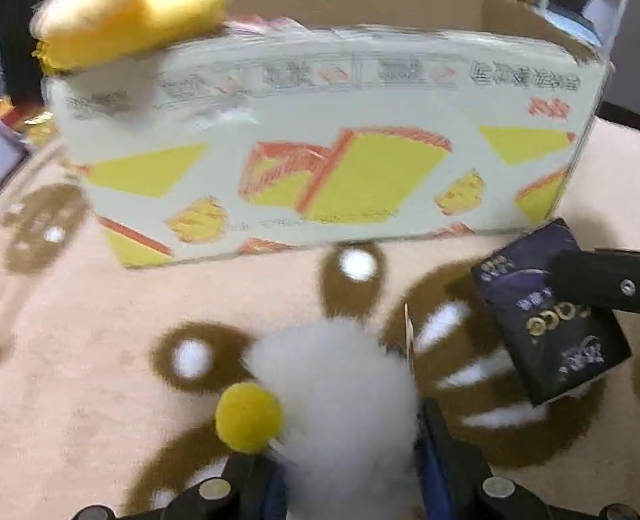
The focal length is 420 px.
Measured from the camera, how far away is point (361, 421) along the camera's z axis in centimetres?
8.8

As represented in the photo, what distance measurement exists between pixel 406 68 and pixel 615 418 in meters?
0.185

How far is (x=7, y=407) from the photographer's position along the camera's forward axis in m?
0.161

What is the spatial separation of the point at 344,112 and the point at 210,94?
0.169 feet

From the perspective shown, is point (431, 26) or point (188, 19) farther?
point (431, 26)

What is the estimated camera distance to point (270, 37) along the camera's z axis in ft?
0.420

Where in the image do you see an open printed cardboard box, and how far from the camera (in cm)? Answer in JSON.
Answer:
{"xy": [335, 160], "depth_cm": 17.4}

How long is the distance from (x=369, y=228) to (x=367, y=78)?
82 millimetres

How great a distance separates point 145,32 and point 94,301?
0.468 feet

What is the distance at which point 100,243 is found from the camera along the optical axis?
22.5 cm

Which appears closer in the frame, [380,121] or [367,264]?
[380,121]

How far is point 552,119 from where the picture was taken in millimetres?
164

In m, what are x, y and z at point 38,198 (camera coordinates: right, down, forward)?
(-0.228, -0.055, 0.279)

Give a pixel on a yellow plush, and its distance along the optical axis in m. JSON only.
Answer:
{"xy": [126, 9], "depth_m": 0.098}

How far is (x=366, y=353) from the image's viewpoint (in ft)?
0.321

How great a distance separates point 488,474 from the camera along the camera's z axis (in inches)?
2.94

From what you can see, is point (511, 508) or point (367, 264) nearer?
point (511, 508)

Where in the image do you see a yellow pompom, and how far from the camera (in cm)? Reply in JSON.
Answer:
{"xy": [249, 418], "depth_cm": 8.6}

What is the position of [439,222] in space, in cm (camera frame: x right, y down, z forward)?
(6.1, -2.0, 21.0)

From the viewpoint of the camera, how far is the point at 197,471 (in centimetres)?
14.8

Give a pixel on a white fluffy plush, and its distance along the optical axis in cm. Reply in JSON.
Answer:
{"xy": [338, 423], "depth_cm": 8.7}
